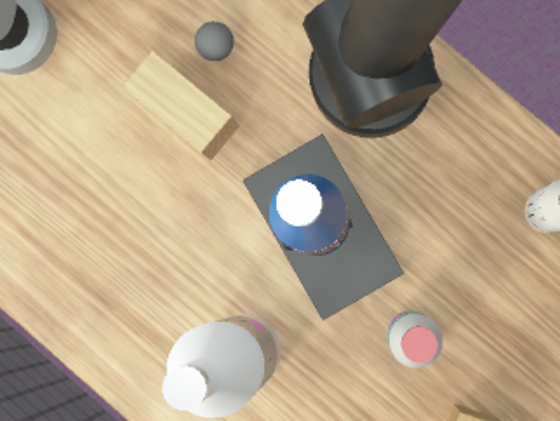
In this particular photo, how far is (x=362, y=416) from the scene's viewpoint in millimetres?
894

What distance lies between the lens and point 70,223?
36.90 inches

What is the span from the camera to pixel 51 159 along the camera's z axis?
3.098ft

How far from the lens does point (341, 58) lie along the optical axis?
787 mm

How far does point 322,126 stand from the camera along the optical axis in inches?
36.21

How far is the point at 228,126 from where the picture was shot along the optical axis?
888 mm

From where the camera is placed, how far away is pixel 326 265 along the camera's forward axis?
886mm

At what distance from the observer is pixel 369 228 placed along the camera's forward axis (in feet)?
2.903

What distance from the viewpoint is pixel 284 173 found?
2.944ft
